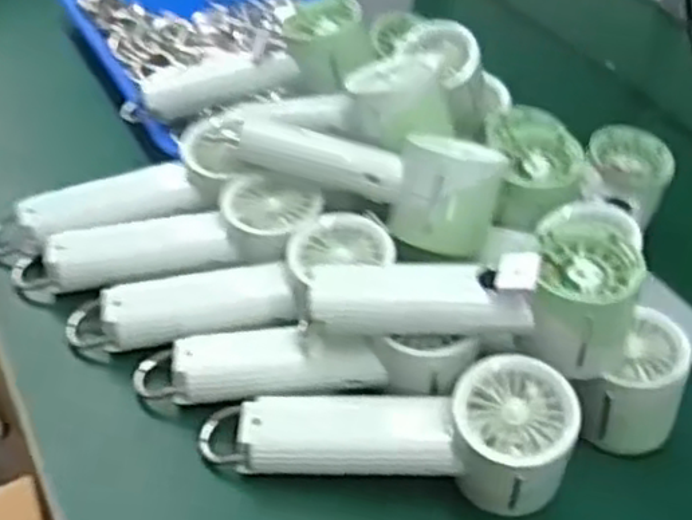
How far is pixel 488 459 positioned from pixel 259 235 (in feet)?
0.653

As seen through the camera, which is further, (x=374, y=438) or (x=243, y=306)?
(x=243, y=306)

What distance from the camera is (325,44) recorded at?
651 millimetres

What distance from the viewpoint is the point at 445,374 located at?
48.2cm

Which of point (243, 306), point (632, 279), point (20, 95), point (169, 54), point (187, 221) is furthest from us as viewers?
point (20, 95)

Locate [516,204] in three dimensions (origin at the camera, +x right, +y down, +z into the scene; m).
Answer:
(0.108, -0.035, 0.550)

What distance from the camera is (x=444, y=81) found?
599 mm

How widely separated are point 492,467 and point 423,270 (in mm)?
111

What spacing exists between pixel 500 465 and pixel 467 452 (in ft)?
0.060

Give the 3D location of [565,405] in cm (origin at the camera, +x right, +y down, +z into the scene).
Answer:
(11.2, 7.4, 44.7)

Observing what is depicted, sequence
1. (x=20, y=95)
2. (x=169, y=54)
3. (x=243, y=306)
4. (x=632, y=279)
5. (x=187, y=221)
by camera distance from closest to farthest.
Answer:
(x=632, y=279)
(x=243, y=306)
(x=187, y=221)
(x=169, y=54)
(x=20, y=95)

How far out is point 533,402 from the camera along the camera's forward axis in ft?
1.507

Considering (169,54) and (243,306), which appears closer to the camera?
(243,306)

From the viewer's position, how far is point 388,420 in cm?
48.2

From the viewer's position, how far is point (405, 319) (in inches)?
18.57

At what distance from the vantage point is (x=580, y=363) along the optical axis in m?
0.465

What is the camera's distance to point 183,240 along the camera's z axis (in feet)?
1.889

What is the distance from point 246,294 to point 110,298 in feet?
0.261

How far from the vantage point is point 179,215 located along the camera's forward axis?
1.919 feet

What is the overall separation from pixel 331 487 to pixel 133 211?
221 mm

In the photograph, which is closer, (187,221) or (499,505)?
(499,505)

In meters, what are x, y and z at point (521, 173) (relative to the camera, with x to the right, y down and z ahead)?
(0.117, -0.058, 0.581)

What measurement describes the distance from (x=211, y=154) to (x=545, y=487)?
0.308 m
